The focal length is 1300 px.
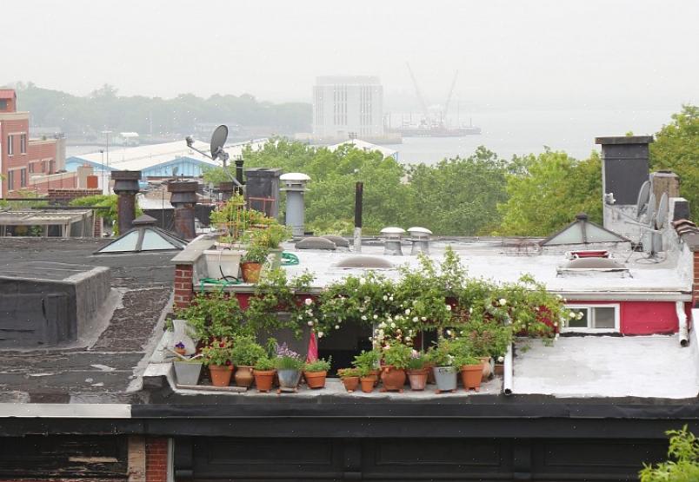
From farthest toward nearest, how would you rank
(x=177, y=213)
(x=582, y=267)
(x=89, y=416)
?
(x=177, y=213) > (x=582, y=267) > (x=89, y=416)

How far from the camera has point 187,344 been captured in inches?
768

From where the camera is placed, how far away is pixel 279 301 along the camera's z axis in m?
20.1

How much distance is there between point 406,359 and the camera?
61.0 ft

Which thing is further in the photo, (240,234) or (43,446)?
(240,234)

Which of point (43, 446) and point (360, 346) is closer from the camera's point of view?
point (43, 446)

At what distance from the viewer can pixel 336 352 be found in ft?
79.4

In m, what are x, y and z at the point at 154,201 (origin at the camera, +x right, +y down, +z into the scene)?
(-11.96, -2.45, 79.38)

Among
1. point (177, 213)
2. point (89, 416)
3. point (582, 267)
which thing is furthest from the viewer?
point (177, 213)

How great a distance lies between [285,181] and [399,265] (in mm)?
10944

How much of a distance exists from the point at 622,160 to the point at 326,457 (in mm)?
17577

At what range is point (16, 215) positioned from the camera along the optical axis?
48.6m

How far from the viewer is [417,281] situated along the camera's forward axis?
19.7 m

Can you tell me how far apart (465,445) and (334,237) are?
1102 centimetres

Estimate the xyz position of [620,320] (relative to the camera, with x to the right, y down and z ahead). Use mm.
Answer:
(4316, 1261, 20641)

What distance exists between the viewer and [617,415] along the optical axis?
1819cm

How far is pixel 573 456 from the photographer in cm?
1884

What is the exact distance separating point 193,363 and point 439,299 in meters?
3.79

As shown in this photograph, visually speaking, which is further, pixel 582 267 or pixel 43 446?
pixel 582 267

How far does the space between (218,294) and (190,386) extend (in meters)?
1.80

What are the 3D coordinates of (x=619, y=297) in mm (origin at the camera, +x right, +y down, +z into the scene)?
(4244, 888, 20359)

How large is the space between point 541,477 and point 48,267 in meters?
9.31

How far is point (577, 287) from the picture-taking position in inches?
822
